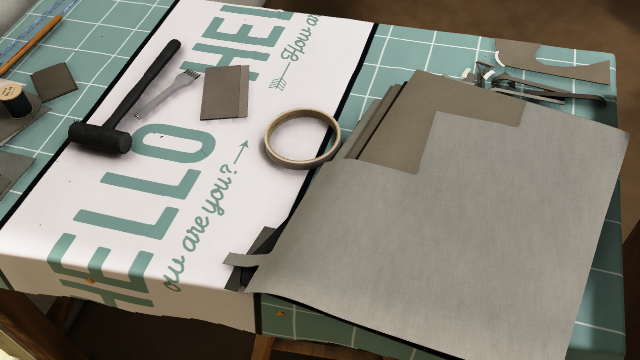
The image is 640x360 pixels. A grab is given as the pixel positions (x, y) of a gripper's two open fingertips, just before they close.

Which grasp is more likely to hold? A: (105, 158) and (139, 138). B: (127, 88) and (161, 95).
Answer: B

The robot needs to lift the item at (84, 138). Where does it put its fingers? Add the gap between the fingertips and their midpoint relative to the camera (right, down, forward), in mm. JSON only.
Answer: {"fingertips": [[126, 91], [156, 96]], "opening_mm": 41, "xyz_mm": [-216, -104, 682]}

